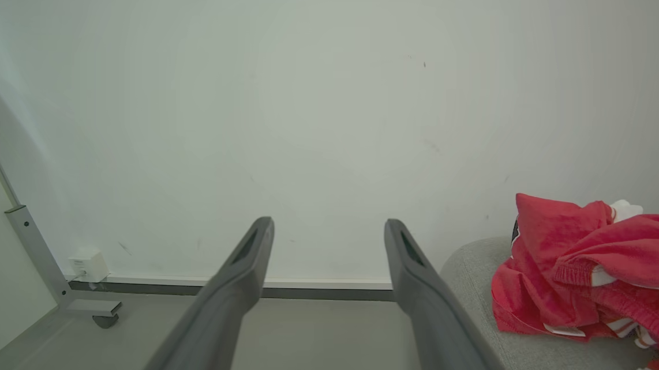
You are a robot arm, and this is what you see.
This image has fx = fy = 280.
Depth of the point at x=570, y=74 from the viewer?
52.2 cm
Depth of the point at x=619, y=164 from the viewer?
56.0 cm
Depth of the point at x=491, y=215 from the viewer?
64.5 cm
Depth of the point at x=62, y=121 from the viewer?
72.7 cm
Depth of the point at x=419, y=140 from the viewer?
61.2 cm
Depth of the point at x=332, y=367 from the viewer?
59.7 cm
